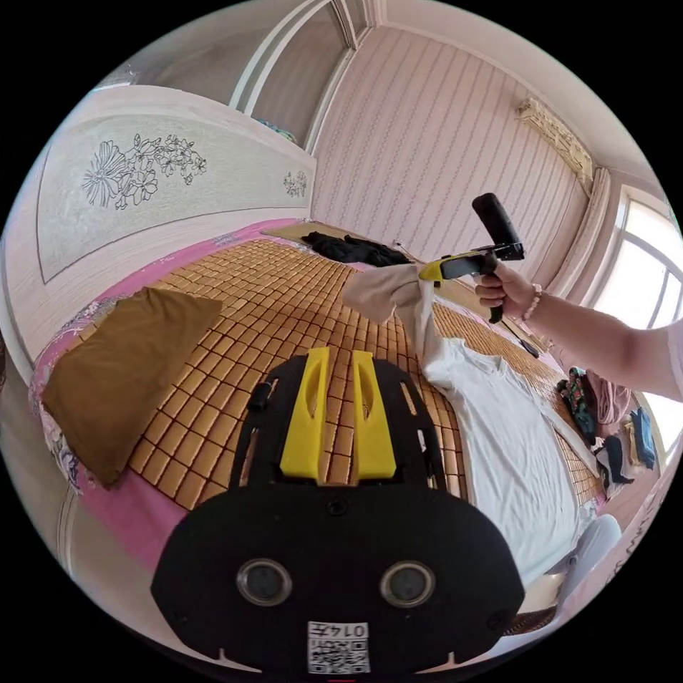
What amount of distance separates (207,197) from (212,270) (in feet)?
1.385

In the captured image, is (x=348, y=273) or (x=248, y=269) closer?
(x=248, y=269)

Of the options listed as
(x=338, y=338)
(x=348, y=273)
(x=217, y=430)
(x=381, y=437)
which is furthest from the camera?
(x=348, y=273)

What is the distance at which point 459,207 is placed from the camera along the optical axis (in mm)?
1724

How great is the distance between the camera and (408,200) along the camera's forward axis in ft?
5.959

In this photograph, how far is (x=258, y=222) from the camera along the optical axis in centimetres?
113.9

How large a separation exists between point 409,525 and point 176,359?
378mm

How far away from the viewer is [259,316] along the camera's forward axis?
0.489 m

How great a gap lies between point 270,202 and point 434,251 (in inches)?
72.18

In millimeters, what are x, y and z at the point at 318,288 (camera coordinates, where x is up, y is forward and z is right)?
(193, 717, -82)

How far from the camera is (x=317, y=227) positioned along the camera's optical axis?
175.1 cm

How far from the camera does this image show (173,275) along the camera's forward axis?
50.3cm

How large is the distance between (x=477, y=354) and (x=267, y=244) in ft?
3.637

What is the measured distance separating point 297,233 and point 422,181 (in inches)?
60.87

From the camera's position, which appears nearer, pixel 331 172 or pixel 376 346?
pixel 376 346

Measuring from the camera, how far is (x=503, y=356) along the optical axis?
81.1 centimetres

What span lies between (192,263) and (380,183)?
2054mm

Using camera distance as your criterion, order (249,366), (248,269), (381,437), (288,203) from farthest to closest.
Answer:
(288,203) > (248,269) > (249,366) > (381,437)

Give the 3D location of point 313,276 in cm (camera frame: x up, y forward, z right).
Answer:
(26.5, 79.8, -11.3)

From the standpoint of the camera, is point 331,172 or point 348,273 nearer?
point 348,273

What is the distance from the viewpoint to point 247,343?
40.3 centimetres

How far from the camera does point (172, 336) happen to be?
0.307 m

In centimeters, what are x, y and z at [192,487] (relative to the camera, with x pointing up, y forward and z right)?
(-18.7, 17.6, -19.5)
